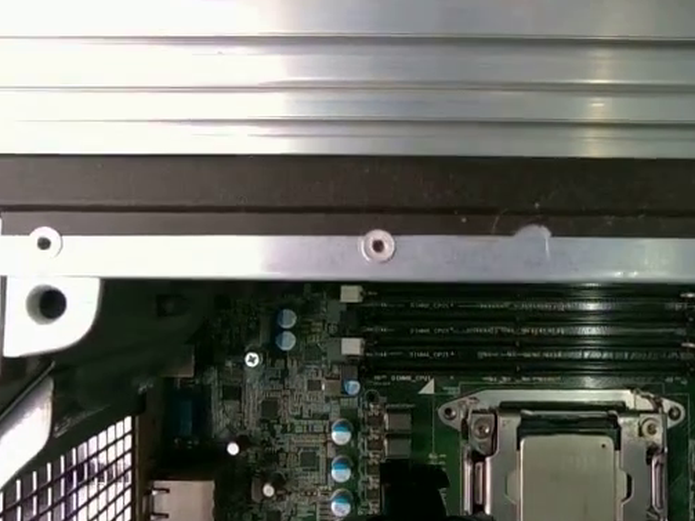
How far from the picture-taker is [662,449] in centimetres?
21.7

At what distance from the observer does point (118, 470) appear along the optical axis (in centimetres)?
18.3

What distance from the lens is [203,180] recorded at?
8.2cm

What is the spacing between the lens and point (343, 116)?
0.256 metres

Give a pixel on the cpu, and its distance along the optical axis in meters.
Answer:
(575, 485), 0.215 meters

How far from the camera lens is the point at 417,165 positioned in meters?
0.080

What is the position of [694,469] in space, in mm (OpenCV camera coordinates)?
(145, 87, 221)

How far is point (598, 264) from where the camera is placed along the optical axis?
80 mm

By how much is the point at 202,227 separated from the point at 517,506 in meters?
0.192

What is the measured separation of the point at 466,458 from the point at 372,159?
0.574ft

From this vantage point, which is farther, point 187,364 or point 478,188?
point 187,364

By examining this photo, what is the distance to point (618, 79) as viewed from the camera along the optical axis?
248mm

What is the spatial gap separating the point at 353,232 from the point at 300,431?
16.6cm

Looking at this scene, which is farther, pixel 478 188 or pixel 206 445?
pixel 206 445

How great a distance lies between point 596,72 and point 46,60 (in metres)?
0.258

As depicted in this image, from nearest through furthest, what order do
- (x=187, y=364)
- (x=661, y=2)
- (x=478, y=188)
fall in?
(x=478, y=188)
(x=187, y=364)
(x=661, y=2)

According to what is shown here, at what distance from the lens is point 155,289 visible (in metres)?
0.139

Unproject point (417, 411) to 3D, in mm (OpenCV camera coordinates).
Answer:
(29, 63, 227)
